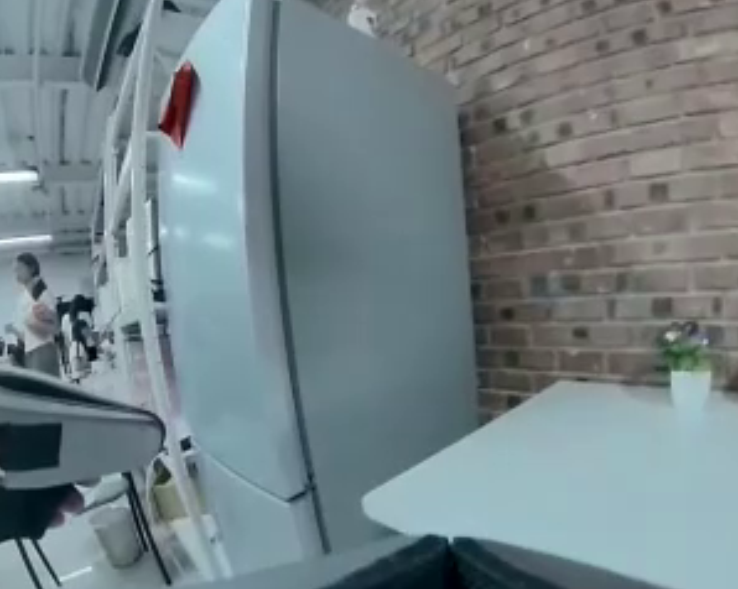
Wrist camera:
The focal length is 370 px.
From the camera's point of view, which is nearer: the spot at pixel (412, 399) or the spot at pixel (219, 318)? The spot at pixel (219, 318).
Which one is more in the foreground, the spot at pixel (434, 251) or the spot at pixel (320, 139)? The spot at pixel (320, 139).
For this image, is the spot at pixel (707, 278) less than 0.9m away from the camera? Yep.
